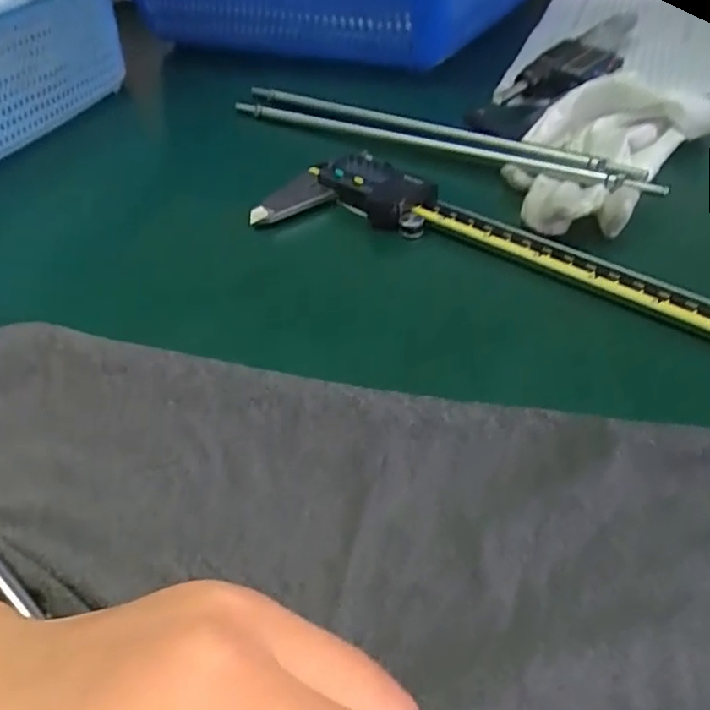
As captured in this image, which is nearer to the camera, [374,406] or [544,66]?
[374,406]

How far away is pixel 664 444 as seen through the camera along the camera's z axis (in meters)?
0.19

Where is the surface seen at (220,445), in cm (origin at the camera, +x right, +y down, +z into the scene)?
(-4.3, 2.9, 20.7)

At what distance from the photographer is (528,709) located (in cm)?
14.4

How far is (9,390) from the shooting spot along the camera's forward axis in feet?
0.79

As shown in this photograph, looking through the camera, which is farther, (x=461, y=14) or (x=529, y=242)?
(x=461, y=14)

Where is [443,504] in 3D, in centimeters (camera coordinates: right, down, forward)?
(2.5, 4.3, 18.7)

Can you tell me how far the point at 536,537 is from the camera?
0.18 metres

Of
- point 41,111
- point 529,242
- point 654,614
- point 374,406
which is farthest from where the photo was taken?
point 41,111

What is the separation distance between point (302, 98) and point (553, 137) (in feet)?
0.54

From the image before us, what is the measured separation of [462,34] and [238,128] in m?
0.17

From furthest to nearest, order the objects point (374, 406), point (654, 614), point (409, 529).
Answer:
point (374, 406), point (409, 529), point (654, 614)

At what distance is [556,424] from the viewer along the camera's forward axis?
19.9cm

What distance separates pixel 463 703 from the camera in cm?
14.4

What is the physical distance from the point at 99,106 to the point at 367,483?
0.40 metres

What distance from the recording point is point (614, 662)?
14.9 cm

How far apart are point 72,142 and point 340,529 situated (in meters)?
0.39

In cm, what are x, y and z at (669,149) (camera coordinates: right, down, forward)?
(15.4, -10.0, 31.7)

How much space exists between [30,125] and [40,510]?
32.9 cm

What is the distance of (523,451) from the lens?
0.20 metres

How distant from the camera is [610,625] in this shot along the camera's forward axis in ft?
0.52

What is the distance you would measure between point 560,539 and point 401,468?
4.9 centimetres

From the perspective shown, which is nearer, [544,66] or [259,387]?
[259,387]
